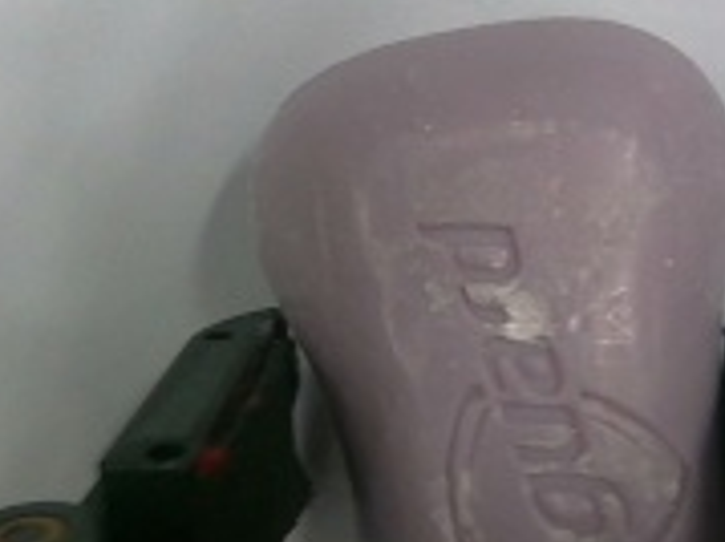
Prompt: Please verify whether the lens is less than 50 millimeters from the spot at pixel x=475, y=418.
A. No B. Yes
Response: A

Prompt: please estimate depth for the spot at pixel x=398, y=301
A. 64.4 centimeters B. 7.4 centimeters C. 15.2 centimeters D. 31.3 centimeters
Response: B

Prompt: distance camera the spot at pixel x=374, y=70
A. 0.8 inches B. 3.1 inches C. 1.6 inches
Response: B

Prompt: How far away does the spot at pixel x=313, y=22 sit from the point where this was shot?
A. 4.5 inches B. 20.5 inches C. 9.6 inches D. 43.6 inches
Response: A

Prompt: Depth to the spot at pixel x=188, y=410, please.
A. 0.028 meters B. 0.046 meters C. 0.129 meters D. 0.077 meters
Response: D

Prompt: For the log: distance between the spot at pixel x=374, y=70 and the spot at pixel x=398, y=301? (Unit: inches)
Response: 0.8 inches

